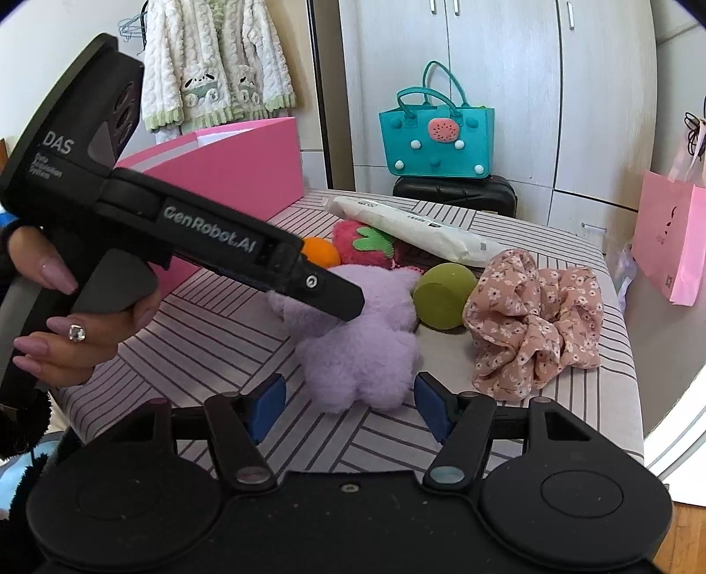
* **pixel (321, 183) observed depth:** 128 cm
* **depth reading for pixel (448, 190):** 79 cm
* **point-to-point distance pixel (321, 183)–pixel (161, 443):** 133 cm
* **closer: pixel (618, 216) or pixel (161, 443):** Pixel (161, 443)
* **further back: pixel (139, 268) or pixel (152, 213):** Pixel (139, 268)
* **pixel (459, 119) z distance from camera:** 70 cm
